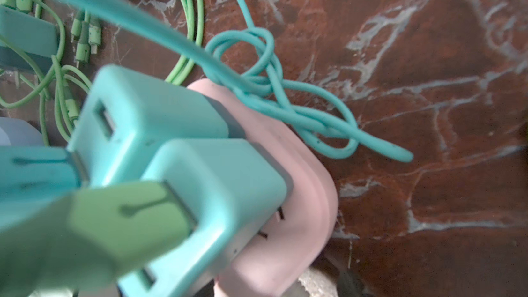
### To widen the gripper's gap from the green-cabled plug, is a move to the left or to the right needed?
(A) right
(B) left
A

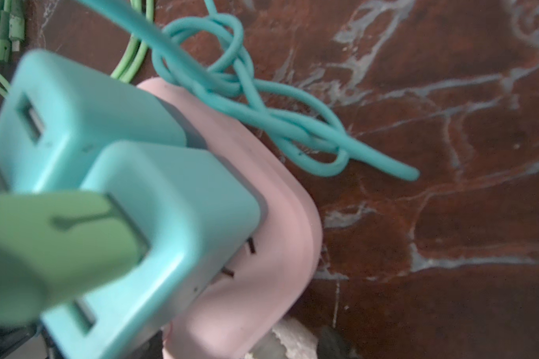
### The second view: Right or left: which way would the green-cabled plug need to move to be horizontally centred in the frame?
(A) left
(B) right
B

